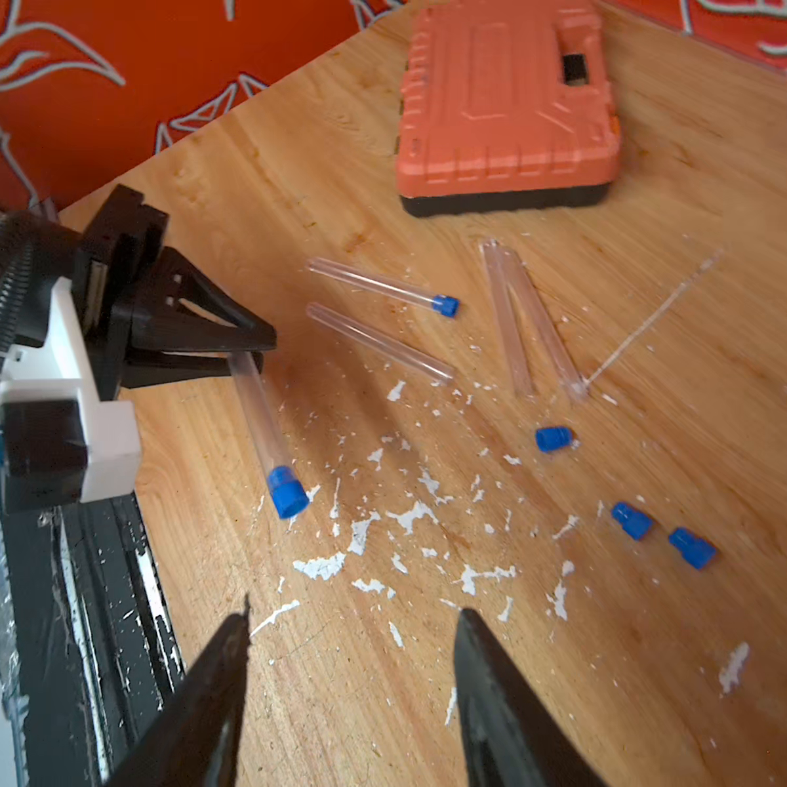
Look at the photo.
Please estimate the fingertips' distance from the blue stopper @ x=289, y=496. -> Approximately 0.119 m.
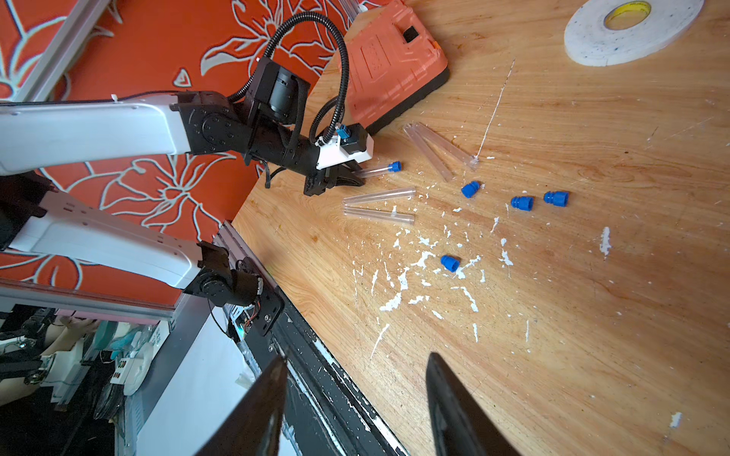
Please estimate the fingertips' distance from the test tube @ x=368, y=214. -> Approximately 0.360 m.
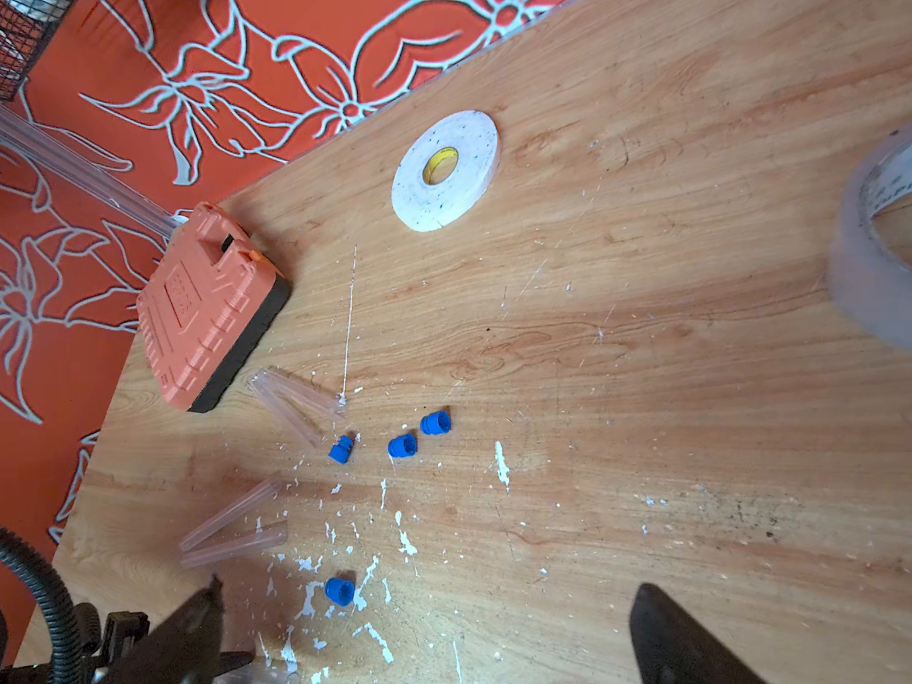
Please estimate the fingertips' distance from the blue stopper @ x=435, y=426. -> Approximately 0.220 m.
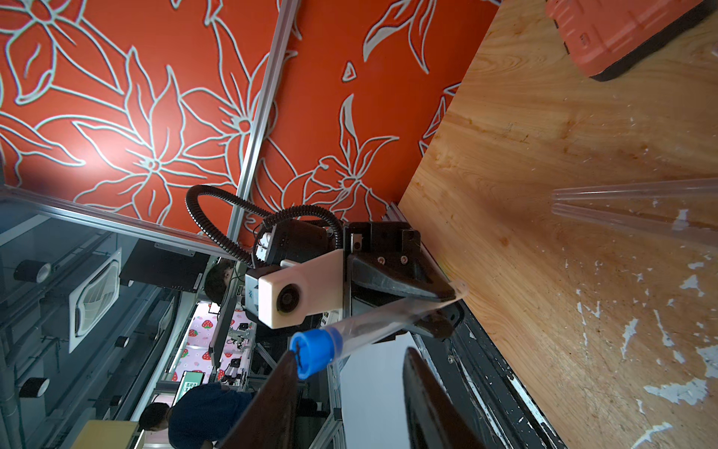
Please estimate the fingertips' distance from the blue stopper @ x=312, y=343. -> Approximately 0.019 m.
